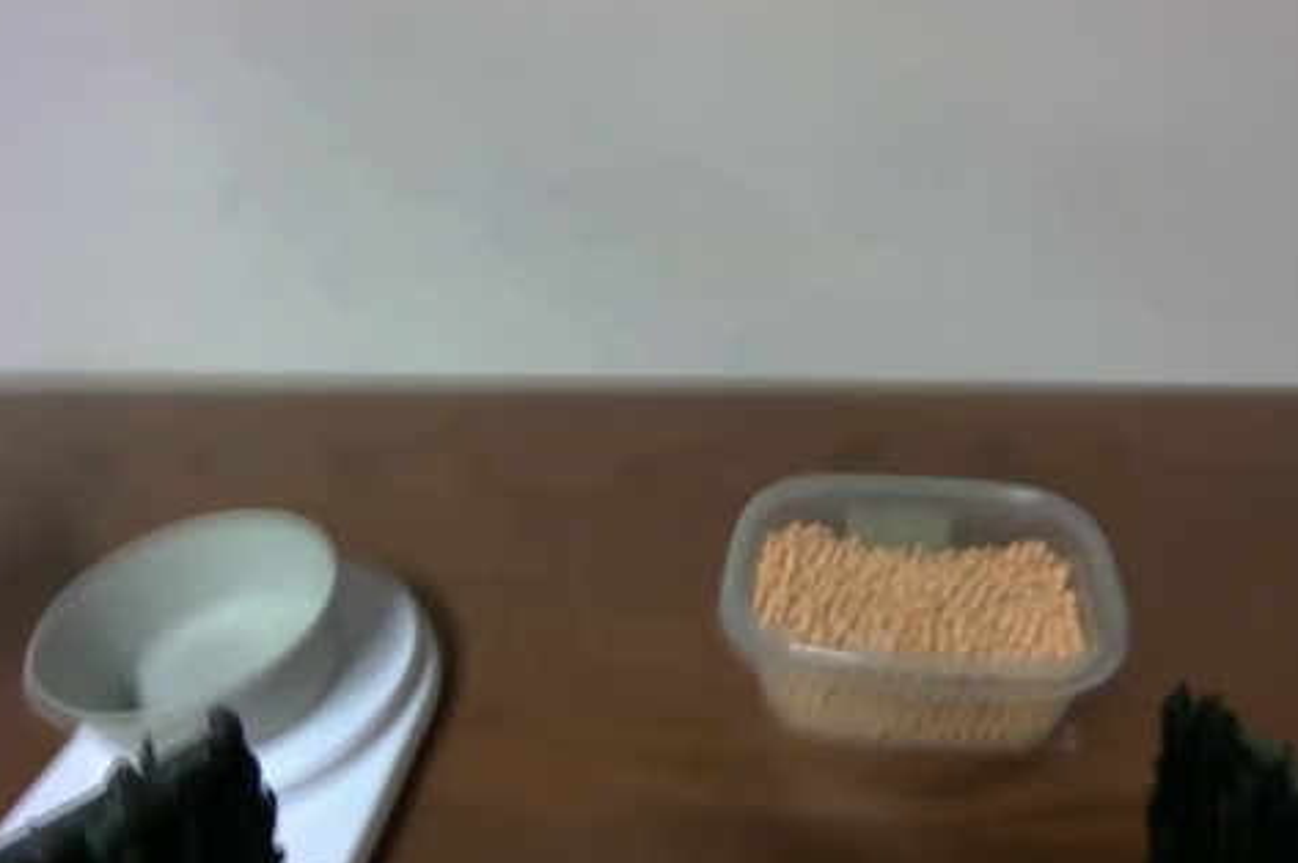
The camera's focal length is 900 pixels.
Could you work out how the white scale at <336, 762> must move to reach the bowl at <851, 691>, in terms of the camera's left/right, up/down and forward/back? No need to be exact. 208 mm to the right; 31 mm up; 7 mm back
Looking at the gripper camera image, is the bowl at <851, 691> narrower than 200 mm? yes
